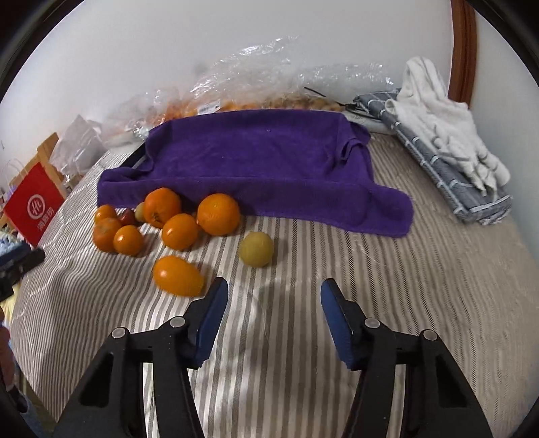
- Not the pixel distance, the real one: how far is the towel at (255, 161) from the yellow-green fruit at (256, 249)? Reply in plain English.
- I'd say 0.143 metres.
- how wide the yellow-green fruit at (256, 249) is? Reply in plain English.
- 0.028 metres, roughly.
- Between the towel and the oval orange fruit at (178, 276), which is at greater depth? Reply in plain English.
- Probably the towel.
